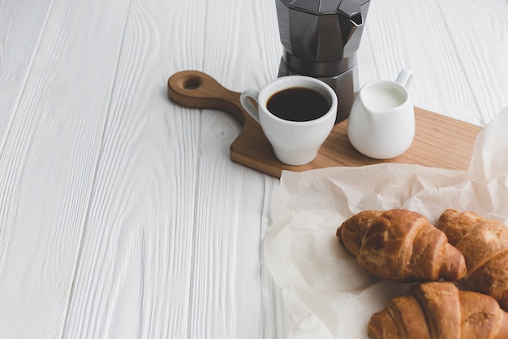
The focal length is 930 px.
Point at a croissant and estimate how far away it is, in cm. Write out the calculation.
Position in the image: (400, 246)
Edge pixels: (340, 227), (465, 267)
Size in the image = √((465 − 340)² + (267 − 227)²) = 131 px
True size ≈ 11.5 cm
Depth = focal length × true size / size in the image = 930 × 11.5 / 131 = 81.6 cm
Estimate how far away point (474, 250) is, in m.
0.821
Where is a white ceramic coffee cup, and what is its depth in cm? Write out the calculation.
Position in the image: (289, 131)
Edge pixels: (263, 87), (318, 150)
Size in the image = √((318 − 263)² + (150 − 87)²) = 84 px
True size ≈ 8.3 cm
Depth = focal length × true size / size in the image = 930 × 8.3 / 84 = 91.9 cm
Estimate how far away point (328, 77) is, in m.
0.962
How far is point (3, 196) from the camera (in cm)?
94.1
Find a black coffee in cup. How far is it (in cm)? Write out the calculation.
Position in the image: (298, 104)
Edge pixels: (266, 103), (330, 106)
Size in the image = √((330 − 266)² + (106 − 103)²) = 64 px
True size ≈ 6.4 cm
Depth = focal length × true size / size in the image = 930 × 6.4 / 64 = 93.0 cm
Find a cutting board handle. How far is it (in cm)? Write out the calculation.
Position in the image: (204, 93)
Edge pixels: (168, 79), (251, 118)
Size in the image = √((251 − 168)² + (118 − 79)²) = 92 px
True size ≈ 10.2 cm
Depth = focal length × true size / size in the image = 930 × 10.2 / 92 = 103.1 cm
